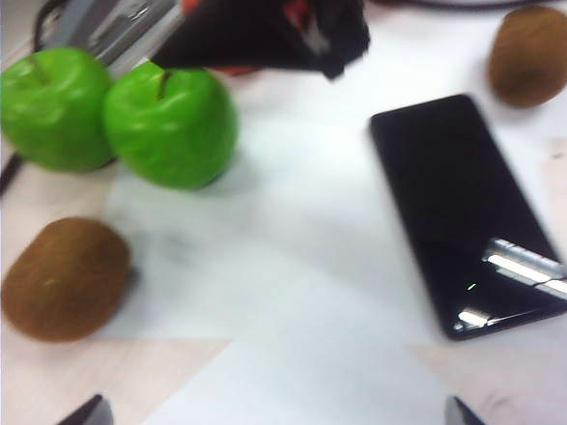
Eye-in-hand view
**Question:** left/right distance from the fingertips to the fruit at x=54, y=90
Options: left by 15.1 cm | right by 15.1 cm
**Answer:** left by 15.1 cm

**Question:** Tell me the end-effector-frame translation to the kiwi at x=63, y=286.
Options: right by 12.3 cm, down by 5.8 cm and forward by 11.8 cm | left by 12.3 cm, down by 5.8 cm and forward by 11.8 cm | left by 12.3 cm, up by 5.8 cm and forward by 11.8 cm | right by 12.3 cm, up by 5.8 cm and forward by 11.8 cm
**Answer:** left by 12.3 cm, down by 5.8 cm and forward by 11.8 cm

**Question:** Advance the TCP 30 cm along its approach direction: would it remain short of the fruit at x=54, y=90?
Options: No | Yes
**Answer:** No

